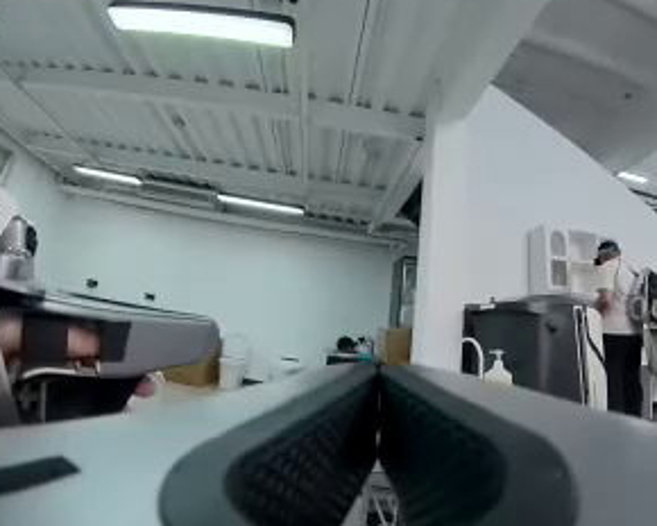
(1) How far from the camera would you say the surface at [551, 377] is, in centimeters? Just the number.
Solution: 145.3
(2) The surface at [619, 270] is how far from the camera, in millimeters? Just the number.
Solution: 2118
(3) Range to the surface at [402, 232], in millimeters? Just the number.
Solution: 5183
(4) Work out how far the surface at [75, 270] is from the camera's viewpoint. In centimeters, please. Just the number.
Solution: 525.3
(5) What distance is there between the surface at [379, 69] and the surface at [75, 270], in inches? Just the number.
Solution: 227.3
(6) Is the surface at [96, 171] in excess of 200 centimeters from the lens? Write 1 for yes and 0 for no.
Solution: 1
